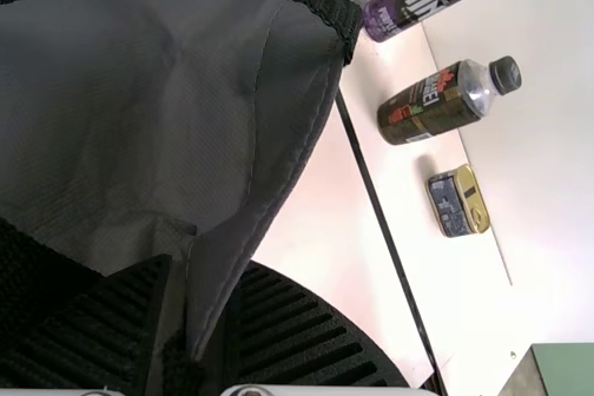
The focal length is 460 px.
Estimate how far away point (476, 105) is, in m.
0.534
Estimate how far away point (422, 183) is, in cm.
65.6
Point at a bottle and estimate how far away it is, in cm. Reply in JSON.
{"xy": [434, 104], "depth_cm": 55.6}
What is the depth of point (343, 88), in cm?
58.1
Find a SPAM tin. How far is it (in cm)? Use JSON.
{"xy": [457, 203], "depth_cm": 64.5}
